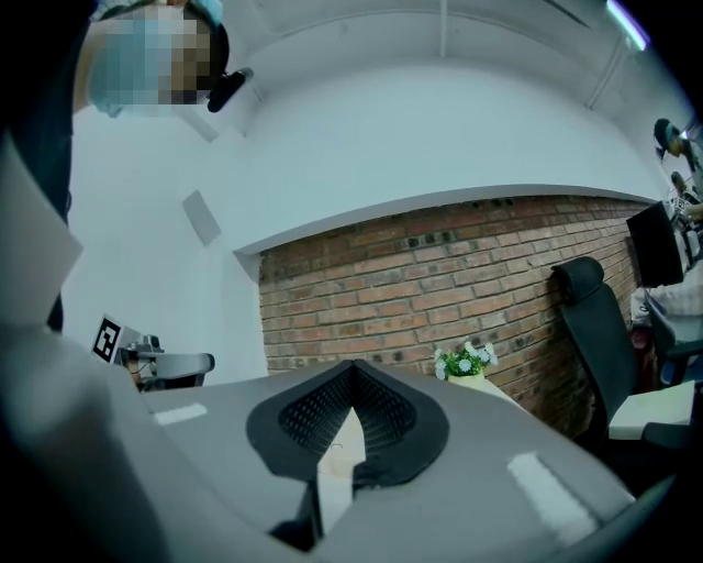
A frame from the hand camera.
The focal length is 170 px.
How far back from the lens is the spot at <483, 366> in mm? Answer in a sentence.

The spot at <483, 366> appears at a camera distance of 395mm.

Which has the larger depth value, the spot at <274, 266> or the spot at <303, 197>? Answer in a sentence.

Of the pair the spot at <274, 266> and the spot at <303, 197>, the one farther out is the spot at <274, 266>.

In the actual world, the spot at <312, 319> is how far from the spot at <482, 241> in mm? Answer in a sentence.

The actual distance between the spot at <312, 319> and the spot at <482, 241> is close to 760mm.

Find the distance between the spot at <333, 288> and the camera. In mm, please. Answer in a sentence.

From the lens, the spot at <333, 288> is about 665mm away.

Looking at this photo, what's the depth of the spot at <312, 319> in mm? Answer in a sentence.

The picture puts the spot at <312, 319> at a depth of 660mm.

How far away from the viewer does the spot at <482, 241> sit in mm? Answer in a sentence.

The camera is separated from the spot at <482, 241> by 561mm.

